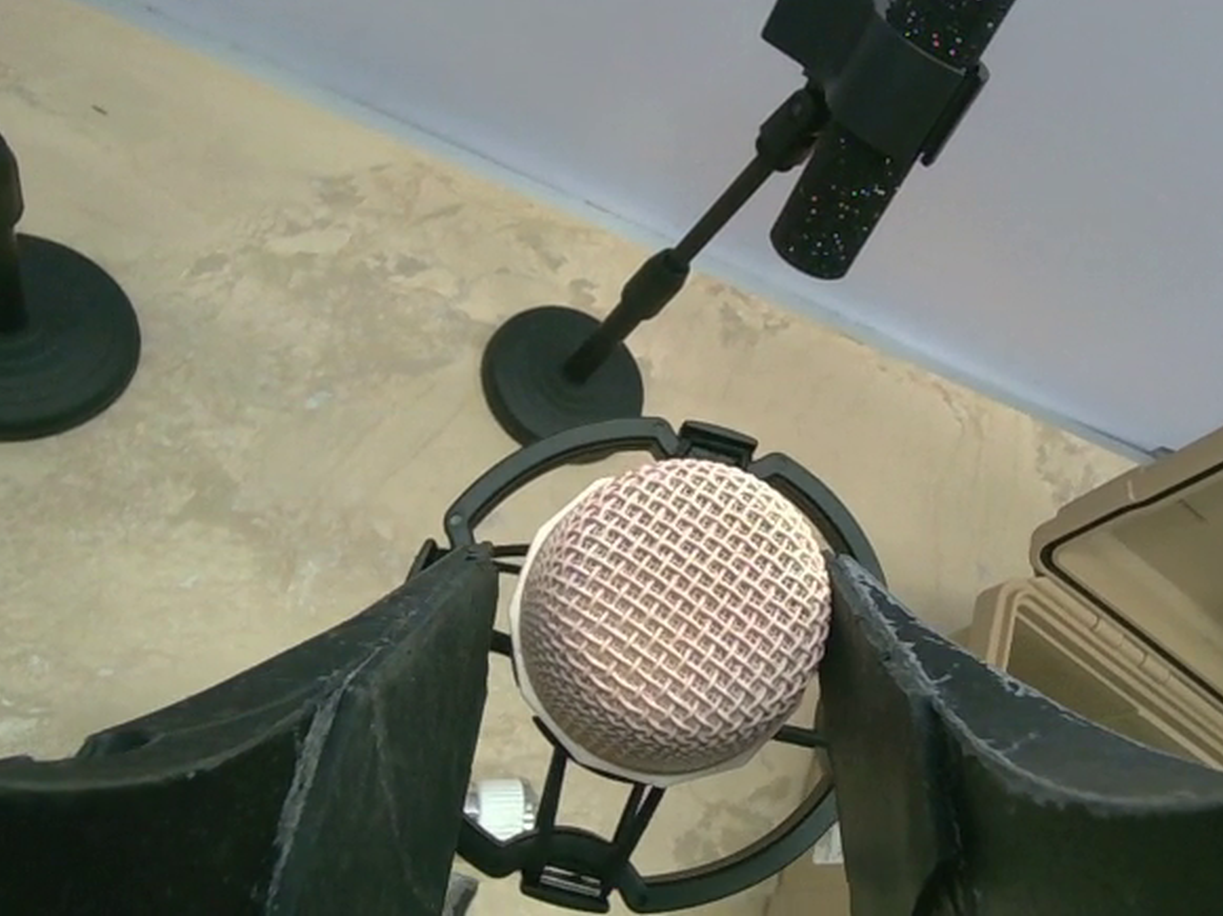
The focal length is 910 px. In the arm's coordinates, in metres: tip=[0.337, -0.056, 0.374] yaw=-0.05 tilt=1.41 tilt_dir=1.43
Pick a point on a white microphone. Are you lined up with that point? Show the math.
White microphone: pixel (674, 599)
Going straight down, the gripper lands at: (655, 567)
Error right in the picture ≈ -0.007 m, ignoring height (the point only appears right of the landing spot because of the viewpoint)
Error up in the picture ≈ -0.013 m
Picture right, in the arm's axes = (cos(yaw), sin(yaw)) = (cos(-0.05), sin(-0.05)) = (0.999, -0.050)
Picture up, in the arm's axes = (-sin(yaw), cos(yaw)) = (0.050, 0.999)
Move = error right × picture right + error up × picture up = -0.007 × (0.999, -0.050) + (-0.013) × (0.050, 0.999) = (-0.008, -0.013) m
New position = tip + move = (0.337, -0.056) + (-0.008, -0.013) = (0.329, -0.069) m
Distance to move = √((-0.008)² + (-0.013)²) = 0.015 m
Lined up (within 0.02 m)? 0.015 < 0.02, so yes
